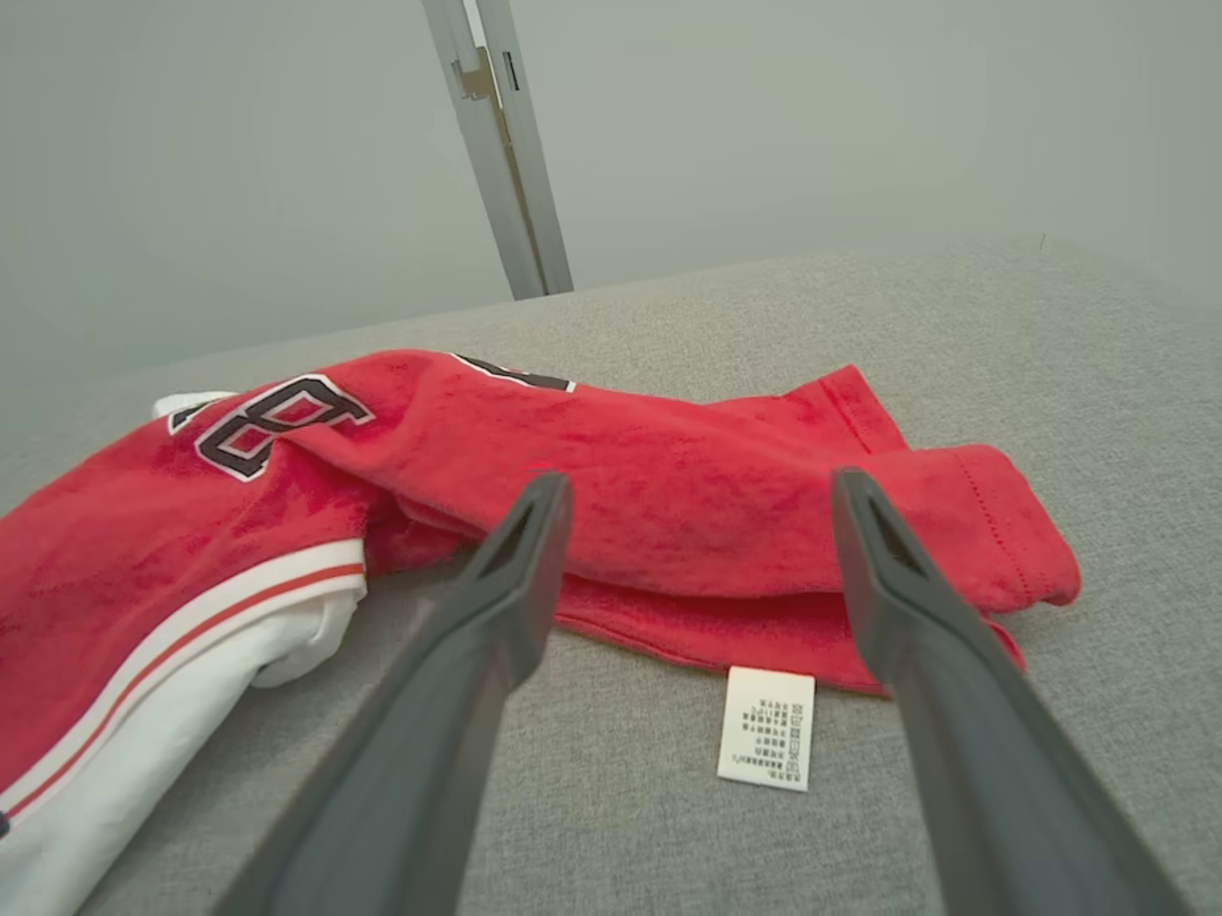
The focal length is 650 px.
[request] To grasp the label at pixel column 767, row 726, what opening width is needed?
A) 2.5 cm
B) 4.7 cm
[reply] A)
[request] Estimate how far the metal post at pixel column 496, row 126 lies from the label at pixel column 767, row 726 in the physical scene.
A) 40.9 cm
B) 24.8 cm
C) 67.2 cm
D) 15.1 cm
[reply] C)
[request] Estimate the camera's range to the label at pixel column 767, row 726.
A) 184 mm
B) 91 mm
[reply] A)
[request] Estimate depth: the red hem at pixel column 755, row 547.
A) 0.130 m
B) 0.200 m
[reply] B)
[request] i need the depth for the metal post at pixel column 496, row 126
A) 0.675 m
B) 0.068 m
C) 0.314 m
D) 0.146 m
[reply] A)
